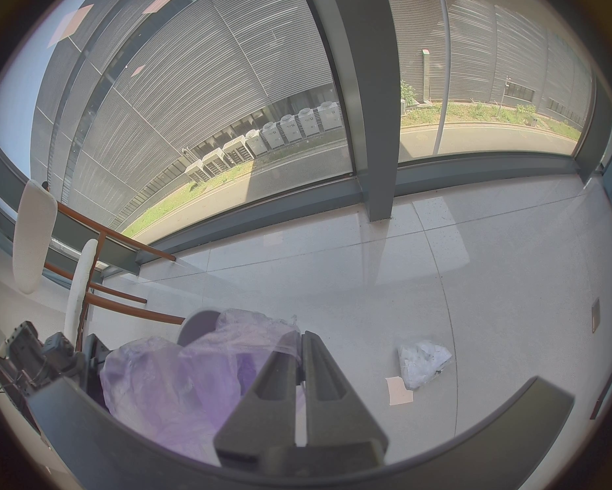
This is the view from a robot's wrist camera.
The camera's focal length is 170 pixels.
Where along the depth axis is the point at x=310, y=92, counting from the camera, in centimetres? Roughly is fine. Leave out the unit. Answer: 31
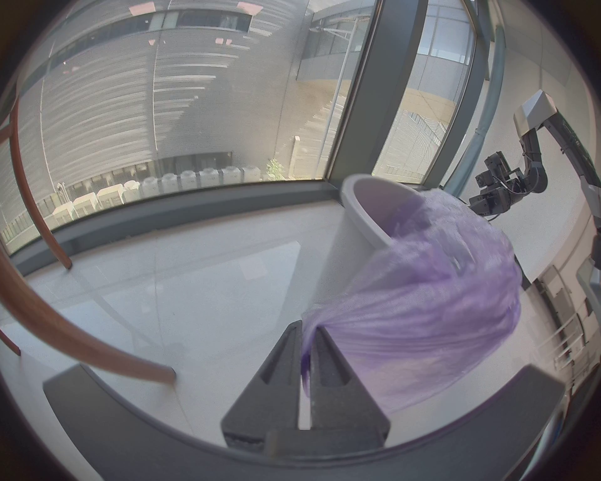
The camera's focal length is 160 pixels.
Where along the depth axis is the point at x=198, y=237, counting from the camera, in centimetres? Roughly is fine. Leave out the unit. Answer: 37
